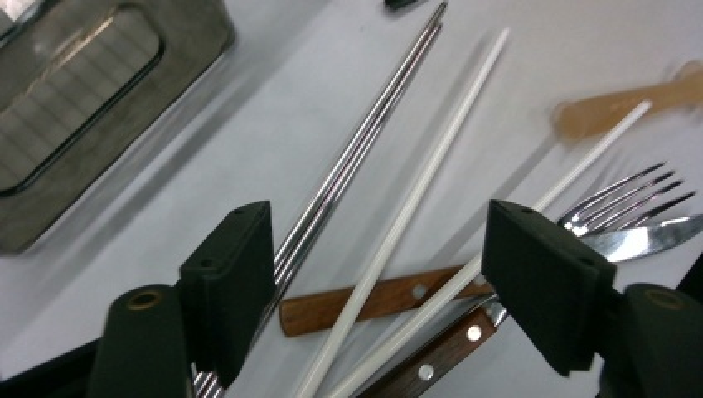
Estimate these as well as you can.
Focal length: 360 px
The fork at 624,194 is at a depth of 0.177 metres.
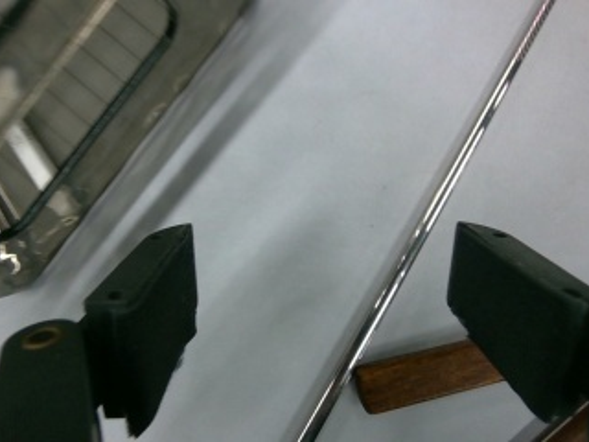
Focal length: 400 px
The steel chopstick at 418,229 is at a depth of 0.142 metres.
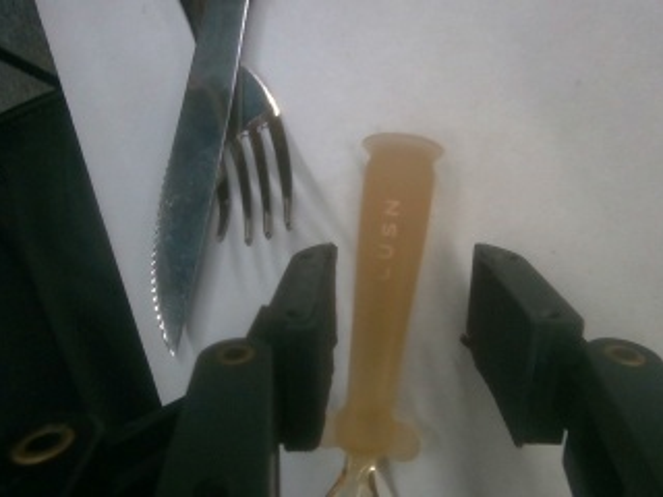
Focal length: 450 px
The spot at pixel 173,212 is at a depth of 0.134 metres.
